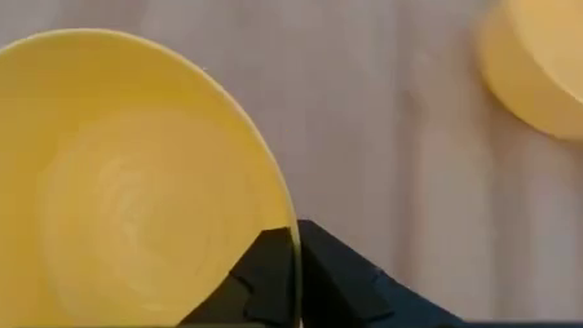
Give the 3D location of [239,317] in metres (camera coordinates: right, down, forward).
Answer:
(-0.008, 0.022, 0.060)

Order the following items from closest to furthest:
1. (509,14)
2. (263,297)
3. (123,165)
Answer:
(263,297), (123,165), (509,14)

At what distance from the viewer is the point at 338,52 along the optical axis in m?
0.228

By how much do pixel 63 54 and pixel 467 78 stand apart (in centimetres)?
20.2

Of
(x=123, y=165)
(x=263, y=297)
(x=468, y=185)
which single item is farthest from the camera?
(x=468, y=185)

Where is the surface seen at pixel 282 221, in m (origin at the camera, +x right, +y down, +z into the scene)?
(-0.003, 0.014, 0.103)

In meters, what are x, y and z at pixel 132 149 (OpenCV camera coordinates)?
(-0.052, -0.005, 0.133)

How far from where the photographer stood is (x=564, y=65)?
0.800 ft

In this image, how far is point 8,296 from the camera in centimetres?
12.3

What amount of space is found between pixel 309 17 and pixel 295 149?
77 mm

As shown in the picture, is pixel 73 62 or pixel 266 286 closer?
pixel 266 286

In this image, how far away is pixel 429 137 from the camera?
0.730ft

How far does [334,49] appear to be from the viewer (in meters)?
0.228

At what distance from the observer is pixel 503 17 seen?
0.204 meters

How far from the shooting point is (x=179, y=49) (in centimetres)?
21.3

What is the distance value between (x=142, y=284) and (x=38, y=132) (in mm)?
60

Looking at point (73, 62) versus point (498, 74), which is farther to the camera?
point (498, 74)

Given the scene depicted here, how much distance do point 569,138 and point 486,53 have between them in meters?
0.063

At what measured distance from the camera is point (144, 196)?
0.440ft

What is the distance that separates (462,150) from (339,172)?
6.6 centimetres

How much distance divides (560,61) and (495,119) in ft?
0.174

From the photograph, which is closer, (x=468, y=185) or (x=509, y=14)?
(x=509, y=14)

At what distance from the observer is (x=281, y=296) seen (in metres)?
0.068
